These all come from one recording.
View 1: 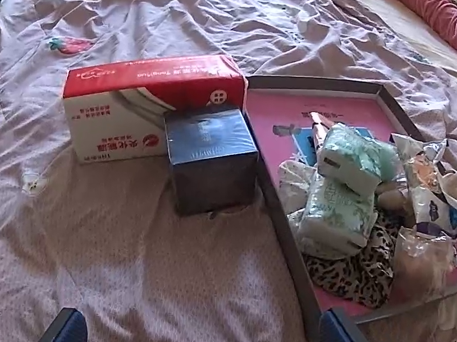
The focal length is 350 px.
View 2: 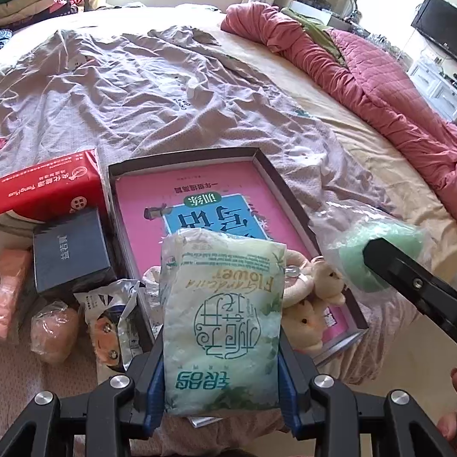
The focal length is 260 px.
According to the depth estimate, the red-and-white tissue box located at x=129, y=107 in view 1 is 30.4 cm from the camera.
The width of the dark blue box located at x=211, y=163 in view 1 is 7.2 cm.
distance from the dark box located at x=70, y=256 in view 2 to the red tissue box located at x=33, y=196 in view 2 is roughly 7.4 cm
